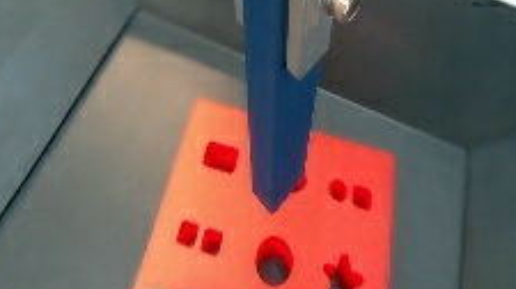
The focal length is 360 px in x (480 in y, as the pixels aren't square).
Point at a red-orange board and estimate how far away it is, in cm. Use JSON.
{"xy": [340, 221], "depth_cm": 36.2}
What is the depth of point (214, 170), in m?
0.384
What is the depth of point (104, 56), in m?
0.512
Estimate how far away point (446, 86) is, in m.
0.419
